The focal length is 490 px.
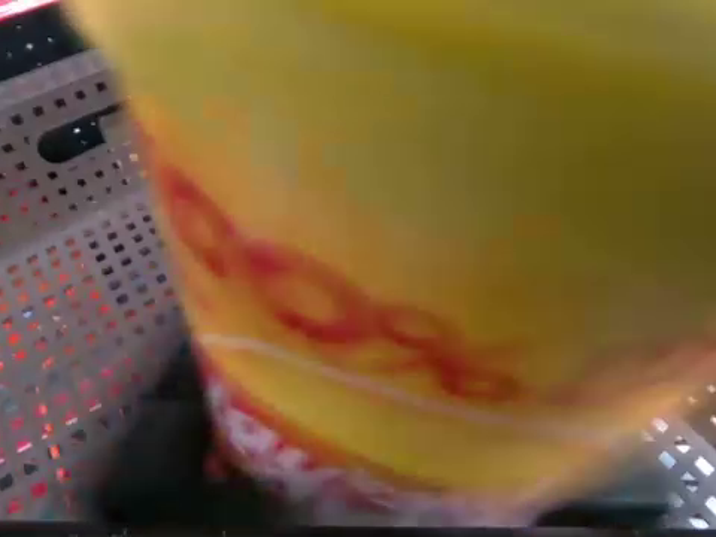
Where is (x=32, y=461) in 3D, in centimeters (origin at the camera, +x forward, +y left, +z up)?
(22.0, 15.6, -9.3)

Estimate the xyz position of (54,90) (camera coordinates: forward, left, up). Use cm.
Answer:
(24.7, 16.2, 9.6)

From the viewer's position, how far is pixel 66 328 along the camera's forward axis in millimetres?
254

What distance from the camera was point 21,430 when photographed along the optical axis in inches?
8.91

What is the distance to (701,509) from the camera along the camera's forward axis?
236 millimetres

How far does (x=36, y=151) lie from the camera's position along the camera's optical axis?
256 mm

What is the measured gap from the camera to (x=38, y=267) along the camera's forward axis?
270 mm

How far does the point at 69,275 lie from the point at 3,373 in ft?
0.203

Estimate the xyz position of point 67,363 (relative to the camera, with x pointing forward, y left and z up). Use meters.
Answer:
(0.244, 0.153, -0.050)

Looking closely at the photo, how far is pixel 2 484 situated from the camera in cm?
21.4

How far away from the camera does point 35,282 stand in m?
0.265

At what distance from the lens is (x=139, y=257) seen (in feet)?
0.910

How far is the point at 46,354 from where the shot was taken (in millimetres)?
246

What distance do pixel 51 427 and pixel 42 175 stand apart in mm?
140
